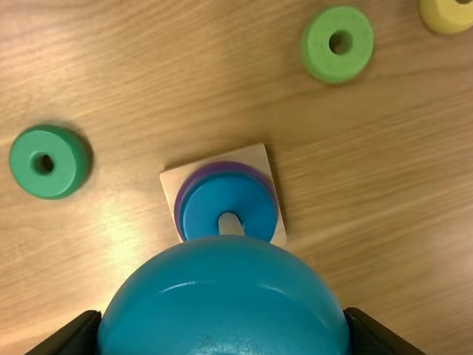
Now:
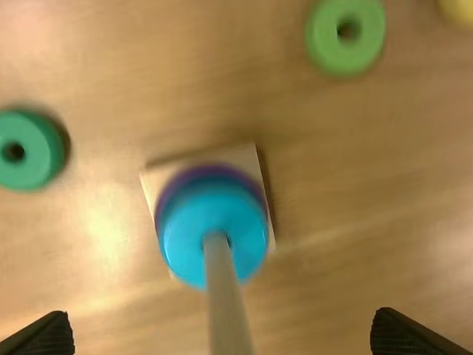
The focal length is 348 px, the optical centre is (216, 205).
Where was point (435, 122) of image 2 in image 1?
[427, 122]
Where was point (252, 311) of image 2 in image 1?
hidden
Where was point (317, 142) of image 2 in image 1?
[318, 145]
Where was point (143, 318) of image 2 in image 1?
hidden
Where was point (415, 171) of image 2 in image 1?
[412, 168]
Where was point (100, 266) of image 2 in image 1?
[122, 268]
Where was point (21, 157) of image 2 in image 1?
[50, 169]
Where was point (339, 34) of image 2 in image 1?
[332, 47]
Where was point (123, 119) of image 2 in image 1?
[140, 131]
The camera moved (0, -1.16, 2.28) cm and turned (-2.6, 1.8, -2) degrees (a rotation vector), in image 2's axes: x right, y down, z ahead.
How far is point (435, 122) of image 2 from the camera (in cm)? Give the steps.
Same point in image 1: (427, 122)
Lens distortion: small
With the camera's turn undone = (427, 122) rotated by (2.6, -1.8, 2) degrees = (418, 114)
Disparity in x = 418 - 435 = -17 px
Pixels from centre = 418 - 216 = 202 px
Depth = (focal length * move right - pixels from centre * move ahead) / disparity = (348 * 0 - 202 * 2.28) / (-17) = (0 - 460.56) / (-17) = -460.56 / (-17) = 27.1 cm
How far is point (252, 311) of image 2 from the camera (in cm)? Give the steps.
Same point in image 1: hidden, so can't triangulate
Depth by eye ≈ 29.8 cm
